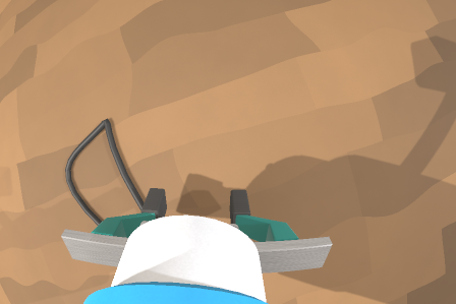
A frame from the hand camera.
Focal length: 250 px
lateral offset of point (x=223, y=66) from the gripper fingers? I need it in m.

0.016 m to the right.

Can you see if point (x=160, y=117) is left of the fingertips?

Yes.

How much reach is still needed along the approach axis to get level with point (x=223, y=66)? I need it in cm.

Around 5.5 cm.

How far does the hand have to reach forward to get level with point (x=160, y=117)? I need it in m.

Around 0.045 m.

